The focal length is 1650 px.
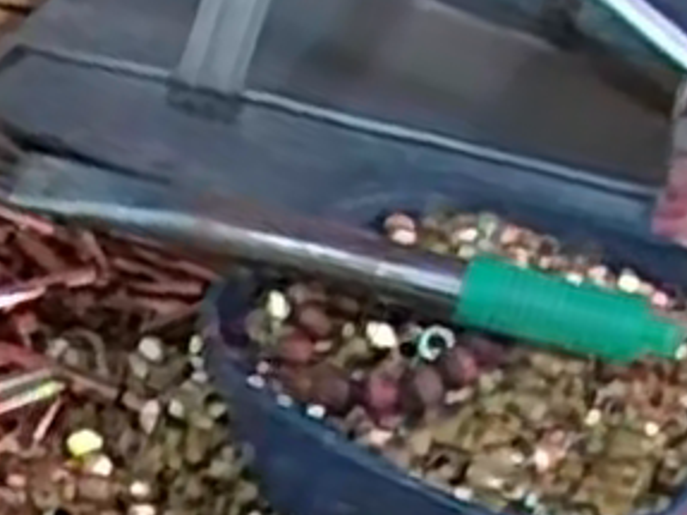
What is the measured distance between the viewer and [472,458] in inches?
24.43

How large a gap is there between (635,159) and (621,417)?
0.438 metres

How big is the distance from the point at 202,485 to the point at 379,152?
8.59 inches

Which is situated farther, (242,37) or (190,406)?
(242,37)

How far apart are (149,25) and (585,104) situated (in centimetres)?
28.2

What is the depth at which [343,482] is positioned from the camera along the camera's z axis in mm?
640

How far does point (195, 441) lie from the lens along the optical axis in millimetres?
690

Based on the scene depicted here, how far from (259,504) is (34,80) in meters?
0.262

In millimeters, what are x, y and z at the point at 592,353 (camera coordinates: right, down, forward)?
(96, 37, 642)

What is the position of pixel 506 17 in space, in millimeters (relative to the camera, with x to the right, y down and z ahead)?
(106, -155, 1072)

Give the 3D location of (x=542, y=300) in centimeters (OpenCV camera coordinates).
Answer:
(7.6, 1.7, 63.8)

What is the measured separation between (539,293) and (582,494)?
0.078m

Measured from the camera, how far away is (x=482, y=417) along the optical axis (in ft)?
2.066

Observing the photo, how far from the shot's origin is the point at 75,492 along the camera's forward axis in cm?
65.4

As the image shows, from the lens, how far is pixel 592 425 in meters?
0.643

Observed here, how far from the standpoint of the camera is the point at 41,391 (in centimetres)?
67.2

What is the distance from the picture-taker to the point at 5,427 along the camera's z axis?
67.1cm

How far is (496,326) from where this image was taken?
643mm

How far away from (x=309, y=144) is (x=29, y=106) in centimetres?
14.4
